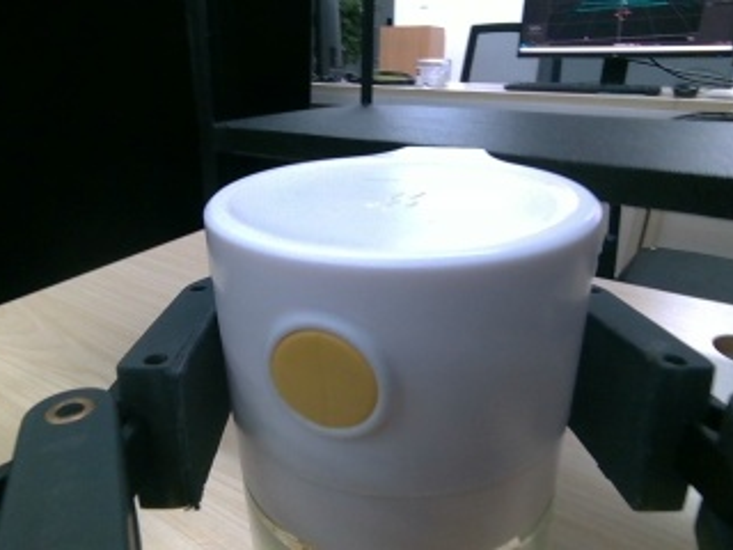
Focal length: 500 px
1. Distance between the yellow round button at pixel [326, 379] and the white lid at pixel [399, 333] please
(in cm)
1.1
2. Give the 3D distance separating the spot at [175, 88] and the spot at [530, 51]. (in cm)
118.3
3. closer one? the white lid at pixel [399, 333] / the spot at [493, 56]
white lid at pixel [399, 333]
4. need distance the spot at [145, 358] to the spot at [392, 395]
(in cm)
3.7
